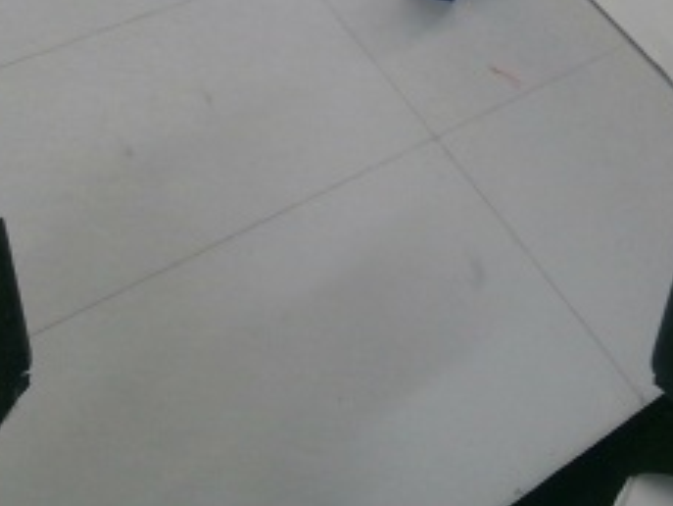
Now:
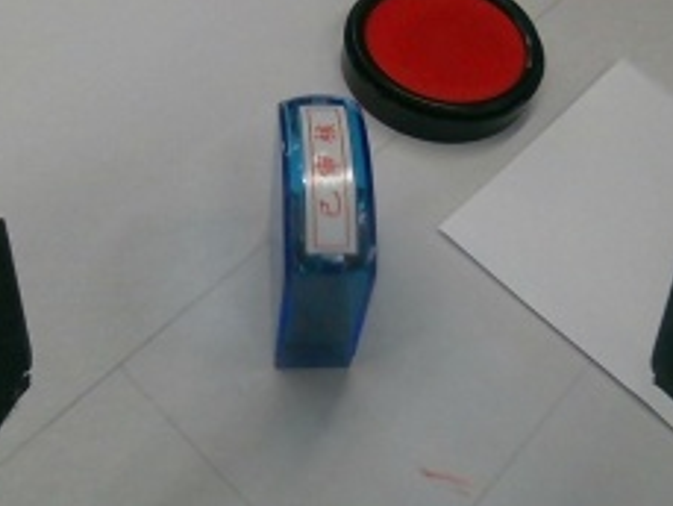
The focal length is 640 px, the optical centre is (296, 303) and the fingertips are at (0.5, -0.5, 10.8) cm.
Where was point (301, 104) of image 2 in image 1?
out of view
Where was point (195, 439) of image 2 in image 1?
[338, 11]
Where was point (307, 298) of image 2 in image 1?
out of view
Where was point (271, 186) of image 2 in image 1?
out of view
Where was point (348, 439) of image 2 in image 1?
[443, 39]
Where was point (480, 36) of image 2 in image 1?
out of view
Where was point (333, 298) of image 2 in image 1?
out of view
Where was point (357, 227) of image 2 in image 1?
out of view
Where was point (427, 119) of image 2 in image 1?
out of view
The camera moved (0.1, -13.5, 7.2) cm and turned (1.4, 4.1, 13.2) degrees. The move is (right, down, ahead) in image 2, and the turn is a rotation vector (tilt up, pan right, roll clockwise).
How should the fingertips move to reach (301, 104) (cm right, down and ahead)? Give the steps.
Match in image 1: out of view, so can't triangulate
Estimated depth ≈ 14.4 cm
Right of the camera = (x − centre x) × depth / focal length = (301 − 296) × 14.4 / 640 = 0.1 cm
Down from the camera = (y − centre y) × depth / focal length = (104 − 303) × 14.4 / 640 = -4.5 cm
From the fingertips = (right, down, depth) − fingertips = (0.1, -4.5, 14.4) − (0.5, -0.5, 10.8) = (-0.4, -4.0, 3.6) cm
Between the fingers? no
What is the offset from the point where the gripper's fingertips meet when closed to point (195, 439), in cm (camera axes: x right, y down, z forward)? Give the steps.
Match in image 1: (338, 11)
Lens distortion: small
Corrected for the turn = (338, 11) rotated by (-1.4, -4.1, -13.2) degrees = (227, 32)
Shift in y = 32 − 439 = -407 px
Pixels from centre = 32 − 303 = -271 px
Depth = (focal length × move down − pixels from centre × move ahead) / shift = (640 × (-13.5) − (-271) × 7.2) / (-407) = (-8640 − (-1951.2)) / (-407) = -6688.8 / (-407) = 16.4 cm
Right of the camera = (x − centre x) × depth / focal length = (195 − 296) × 16.4 / 640 = -2.6 cm
Down from the camera = (y − centre y) × depth / focal length = (439 − 303) × 16.4 / 640 = 3.5 cm
From the fingertips = (right, down, depth) − fingertips = (-2.6, 3.5, 16.4) − (0.5, -0.5, 10.8) = (-3.1, 4.0, 5.6) cm
Between the fingers? no
